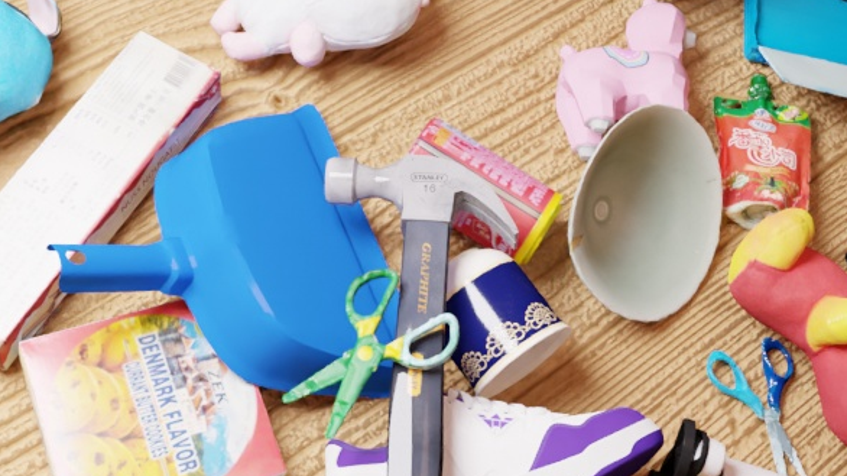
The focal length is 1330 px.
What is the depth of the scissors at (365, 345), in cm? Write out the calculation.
Edge pixels: (388, 268), (287, 403)
Real size across the line of sight ~ 11.0 cm
Apparent size = sqrt((388 - 287)**2 + (403 - 268)**2) = 169 px
Distance = focal length * real size / apparent size = 1330 * 11.0 / 169 = 86.6 cm
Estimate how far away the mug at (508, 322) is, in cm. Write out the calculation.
Edge pixels: (452, 258), (540, 366)
Real size across the line of sight ~ 10.3 cm
Apparent size = sqrt((540 - 452)**2 + (366 - 258)**2) = 139 px
Distance = focal length * real size / apparent size = 1330 * 10.3 / 139 = 98.6 cm
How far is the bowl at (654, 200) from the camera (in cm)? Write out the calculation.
Edge pixels: (644, 106), (644, 322)
Real size across the line of sight ~ 17.0 cm
Apparent size = 322 - 106 = 216 px
Distance = focal length * real size / apparent size = 1330 * 17.0 / 216 = 104.7 cm
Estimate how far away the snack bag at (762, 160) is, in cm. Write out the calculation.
Edge pixels: (755, 73), (772, 212)
Real size across the line of sight ~ 12.0 cm
Apparent size = sqrt((772 - 755)**2 + (212 - 73)**2) = 140 px
Distance = focal length * real size / apparent size = 1330 * 12.0 / 140 = 114.0 cm
